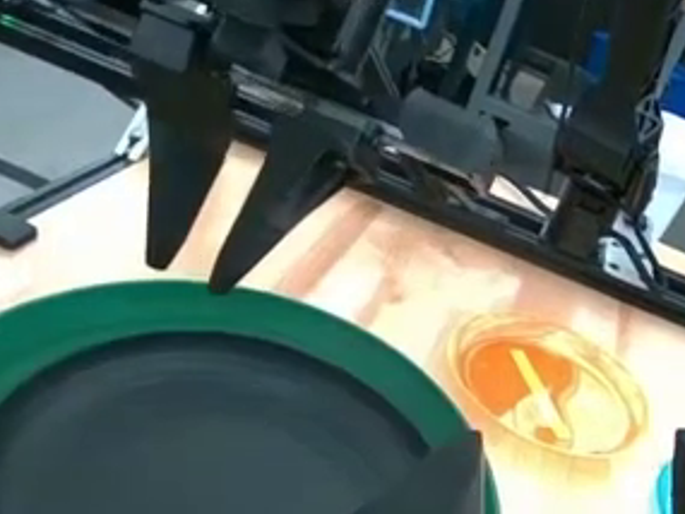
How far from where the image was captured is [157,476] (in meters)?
0.331

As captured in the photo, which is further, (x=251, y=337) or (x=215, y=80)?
(x=251, y=337)

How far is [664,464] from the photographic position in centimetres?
49.1

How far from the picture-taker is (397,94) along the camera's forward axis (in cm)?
29.2

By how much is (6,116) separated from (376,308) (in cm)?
224.3

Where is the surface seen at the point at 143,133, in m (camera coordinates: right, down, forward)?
(-0.156, -0.098, 0.684)

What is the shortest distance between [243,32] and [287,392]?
6.92 inches

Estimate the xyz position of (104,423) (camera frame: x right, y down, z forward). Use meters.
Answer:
(-0.097, 0.070, 0.344)

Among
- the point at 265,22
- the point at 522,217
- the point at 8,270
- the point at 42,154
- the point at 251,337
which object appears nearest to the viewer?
the point at 265,22

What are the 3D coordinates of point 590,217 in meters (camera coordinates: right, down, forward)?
(0.224, -0.037, 0.684)

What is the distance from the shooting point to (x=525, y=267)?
692 millimetres

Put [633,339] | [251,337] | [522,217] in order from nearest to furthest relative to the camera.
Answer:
[251,337], [633,339], [522,217]

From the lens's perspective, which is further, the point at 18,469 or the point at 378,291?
the point at 378,291

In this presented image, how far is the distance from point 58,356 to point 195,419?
6.6cm

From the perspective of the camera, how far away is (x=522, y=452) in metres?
0.469

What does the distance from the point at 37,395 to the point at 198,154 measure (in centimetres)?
12.3

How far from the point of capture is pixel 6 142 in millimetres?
2401

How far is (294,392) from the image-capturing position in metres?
0.390

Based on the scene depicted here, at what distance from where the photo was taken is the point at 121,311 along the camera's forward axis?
0.409 meters

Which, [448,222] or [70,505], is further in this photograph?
[448,222]

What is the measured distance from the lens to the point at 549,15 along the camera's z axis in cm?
284.5

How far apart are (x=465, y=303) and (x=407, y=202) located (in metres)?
0.147

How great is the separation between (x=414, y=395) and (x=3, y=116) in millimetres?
2411
